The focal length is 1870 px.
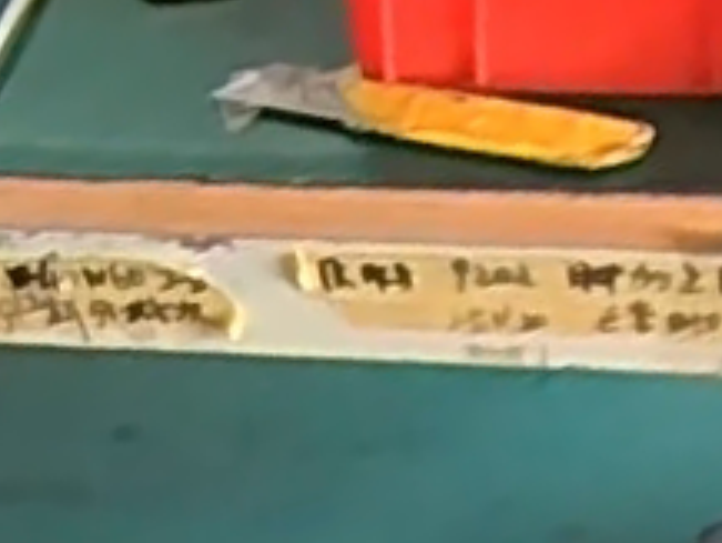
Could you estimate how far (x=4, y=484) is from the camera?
3.326 ft

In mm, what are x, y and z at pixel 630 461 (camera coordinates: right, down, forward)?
(140, 98, 971)

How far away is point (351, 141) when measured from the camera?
46.2 centimetres

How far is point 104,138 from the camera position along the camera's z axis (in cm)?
46.7

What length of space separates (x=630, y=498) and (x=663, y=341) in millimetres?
497

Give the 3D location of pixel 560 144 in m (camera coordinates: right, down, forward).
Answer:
(0.047, -0.030, 0.444)

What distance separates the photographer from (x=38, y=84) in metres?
0.49

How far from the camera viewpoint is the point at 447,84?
1.525 feet

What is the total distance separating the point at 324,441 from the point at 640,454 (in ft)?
0.56

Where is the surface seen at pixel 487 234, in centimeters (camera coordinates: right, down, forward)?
(3.0, -0.9, 45.1)

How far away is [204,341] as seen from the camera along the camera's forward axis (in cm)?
48.3

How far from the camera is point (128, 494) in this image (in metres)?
1.00

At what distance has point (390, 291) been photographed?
464 mm

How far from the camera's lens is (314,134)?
1.525 feet

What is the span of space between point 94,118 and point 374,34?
74mm

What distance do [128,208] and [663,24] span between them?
13.5cm

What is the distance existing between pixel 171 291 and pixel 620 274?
113mm
